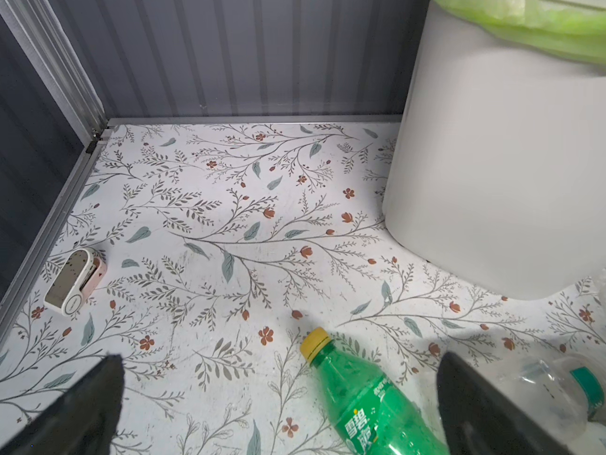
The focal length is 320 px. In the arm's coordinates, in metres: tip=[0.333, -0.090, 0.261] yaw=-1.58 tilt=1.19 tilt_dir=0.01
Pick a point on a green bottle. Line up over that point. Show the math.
Green bottle: pixel (363, 417)
Where the gripper would land: (286, 452)
Error right in the image ≈ 0.060 m
Error up in the image ≈ 0.016 m
Image right, in the arm's axes = (cos(yaw), sin(yaw)) = (cos(-1.58), sin(-1.58)) = (-0.009, -1.000)
Image up, in the arm's axes = (-sin(yaw), cos(yaw)) = (1.000, -0.009)
Move = error right * image right + error up * image up = 0.060 * (-0.009, -1.000) + 0.016 * (1.000, -0.009) = (0.015, -0.060) m
New position = tip + move = (0.333, -0.090) + (0.015, -0.060) = (0.348, -0.150) m
Distance to move = sqrt(0.015^2 + (-0.060)^2) = 0.062 m
Lined up before moving (within 0.02 m)? 0.062 >= 0.02, so no
